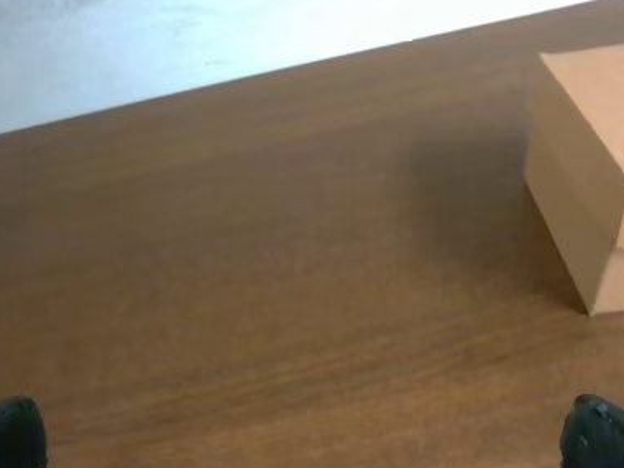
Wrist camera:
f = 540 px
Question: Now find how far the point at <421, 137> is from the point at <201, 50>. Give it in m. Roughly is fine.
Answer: 0.27

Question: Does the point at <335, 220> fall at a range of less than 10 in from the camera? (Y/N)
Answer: N

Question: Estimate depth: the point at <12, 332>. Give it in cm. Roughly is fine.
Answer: 38

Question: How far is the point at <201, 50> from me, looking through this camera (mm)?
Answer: 586

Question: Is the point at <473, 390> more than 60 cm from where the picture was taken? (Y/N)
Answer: N

